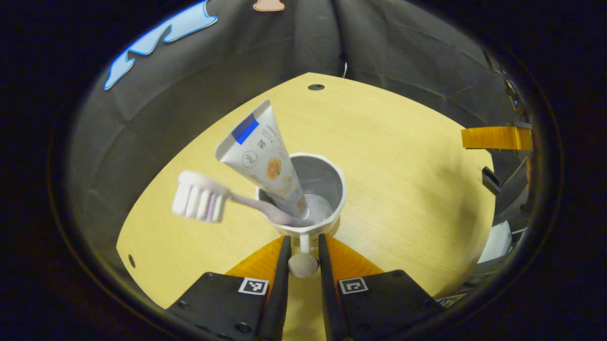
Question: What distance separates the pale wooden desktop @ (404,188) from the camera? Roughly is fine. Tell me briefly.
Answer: 0.24 m, roughly.

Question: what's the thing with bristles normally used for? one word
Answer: Brushing

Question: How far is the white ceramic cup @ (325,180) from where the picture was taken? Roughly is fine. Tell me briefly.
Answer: About 0.17 m.

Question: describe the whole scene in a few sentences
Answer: A fisheye view looks down on a pale wood-look table with a white cup holding a toothbrush and a tube with an orange design on it. A gripper with black and orange fingers and small printed markers is at the cup's handle. Dark grey fabric surrounds the table, with some blue shapes at the upper left.

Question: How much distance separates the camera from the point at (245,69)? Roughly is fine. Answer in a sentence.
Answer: The camera is 0.38 m from the point at (245,69).

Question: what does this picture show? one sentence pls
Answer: A wrist or hand-held camera view of a gripper at the handle of a white cup that has a toothbrush and a tube standing in it.

